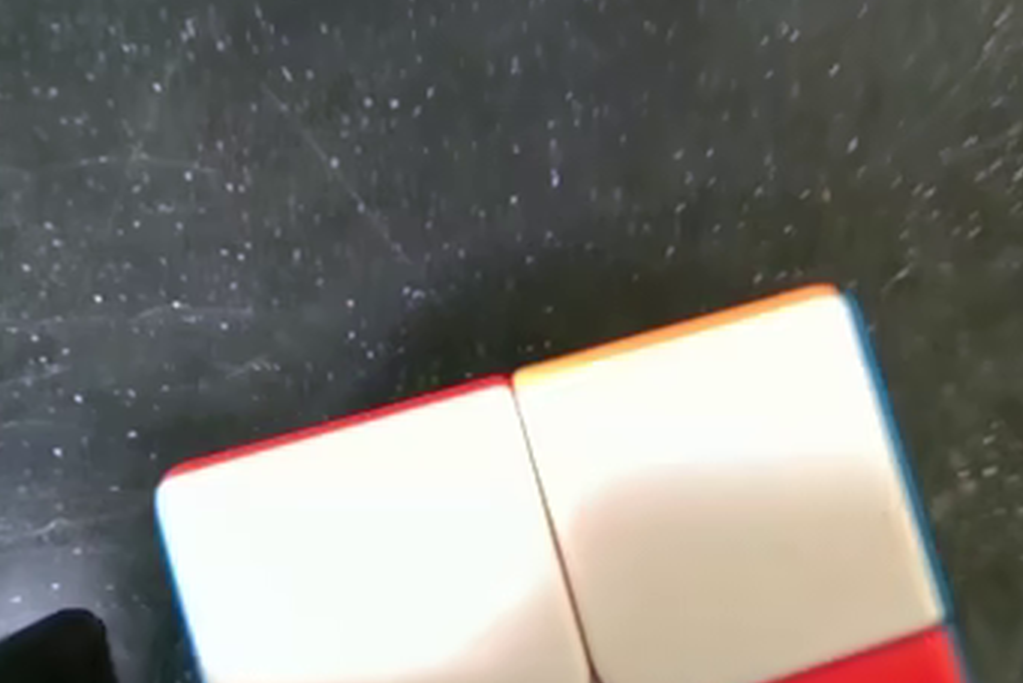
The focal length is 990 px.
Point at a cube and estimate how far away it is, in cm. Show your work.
Pixel: (383, 630)
Endpoints: (199, 661), (555, 561)
Span in pixels = sqrt((555 - 199)^2 + (661 - 561)^2) = 370 px
Actual span ≈ 2.5 cm
Depth = focal length * actual span / span in pixels = 990 * 2.5 / 370 = 6.7 cm
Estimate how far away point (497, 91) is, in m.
0.122
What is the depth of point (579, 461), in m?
0.070
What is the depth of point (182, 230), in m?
0.117
